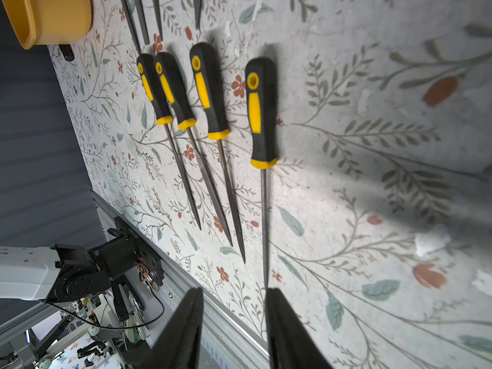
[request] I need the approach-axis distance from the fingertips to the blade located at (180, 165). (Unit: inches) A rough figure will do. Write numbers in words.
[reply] six inches
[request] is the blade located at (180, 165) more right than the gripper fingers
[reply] no
